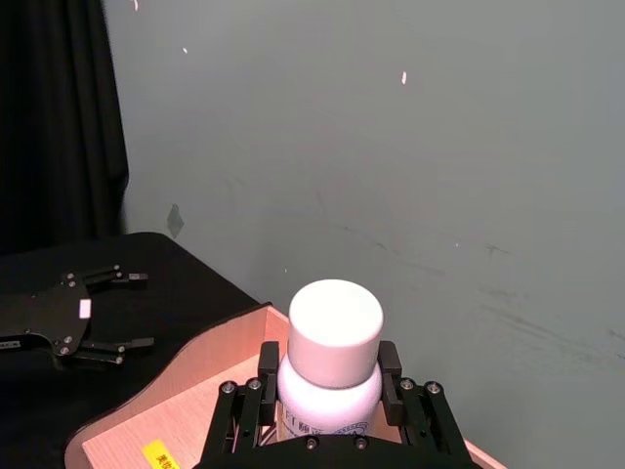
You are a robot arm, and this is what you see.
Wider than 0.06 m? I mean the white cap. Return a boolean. false
